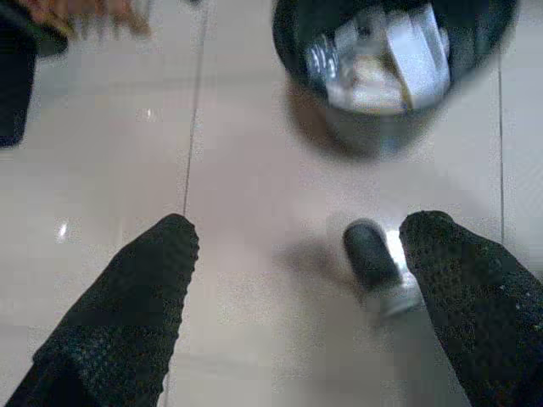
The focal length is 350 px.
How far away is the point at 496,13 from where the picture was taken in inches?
14.52

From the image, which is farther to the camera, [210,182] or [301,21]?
[210,182]

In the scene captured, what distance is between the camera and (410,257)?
0.10 metres

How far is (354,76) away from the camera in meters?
0.45

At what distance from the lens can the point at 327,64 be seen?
1.553 feet

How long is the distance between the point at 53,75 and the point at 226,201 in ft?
1.85

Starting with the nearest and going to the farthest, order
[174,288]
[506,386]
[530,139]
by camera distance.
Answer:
[506,386]
[174,288]
[530,139]

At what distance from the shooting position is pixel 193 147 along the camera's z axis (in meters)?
0.69

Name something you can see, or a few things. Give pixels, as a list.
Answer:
- bin (374, 136)

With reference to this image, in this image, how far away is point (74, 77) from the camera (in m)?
0.81

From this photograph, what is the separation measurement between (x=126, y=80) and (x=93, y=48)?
5.05 inches

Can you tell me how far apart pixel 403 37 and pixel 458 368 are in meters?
0.42

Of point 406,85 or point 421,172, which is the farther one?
point 421,172

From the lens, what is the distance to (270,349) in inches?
23.76

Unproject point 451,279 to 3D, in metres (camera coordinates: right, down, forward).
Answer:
(0.040, 0.016, 0.077)

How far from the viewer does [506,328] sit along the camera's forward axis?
0.06 meters

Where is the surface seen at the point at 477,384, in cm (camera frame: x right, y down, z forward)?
(4.0, 3.5, 6.7)

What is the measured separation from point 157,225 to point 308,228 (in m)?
0.53
